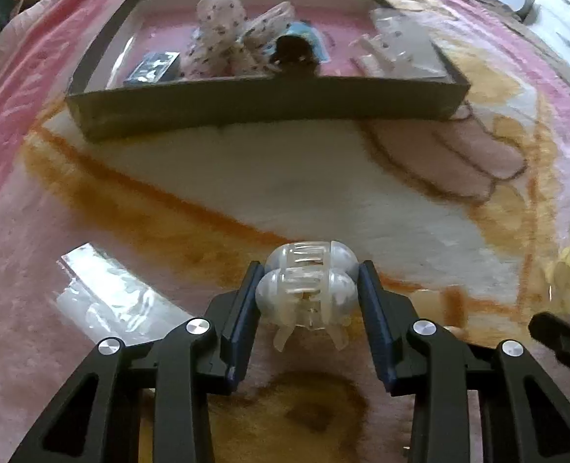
**Question:** How far from the camera would you say the spot at [139, 93] is (mm)? Leave out the unit.
**Answer:** 149

**Question:** Quick one: depth of the spot at [166, 30] (mm)? Leave out the unit.
**Answer:** 244

**Question:** Say whether the spot at [422, 196] is located less than 400 millimeters from the camera that shot this. True or false?
**Answer:** True.

**Question:** What's the additional depth of the spot at [350, 31] compared with the spot at [192, 363] (mm)? Leave out the unit.
**Answer:** 204

**Question:** What depth would a depth sensor at the camera report for the spot at [221, 303] (mm)? Leave out the unit.
**Answer:** 93

**Question:** Range to the spot at [97, 78] (mm)? Leave out the unit.
**Answer:** 180

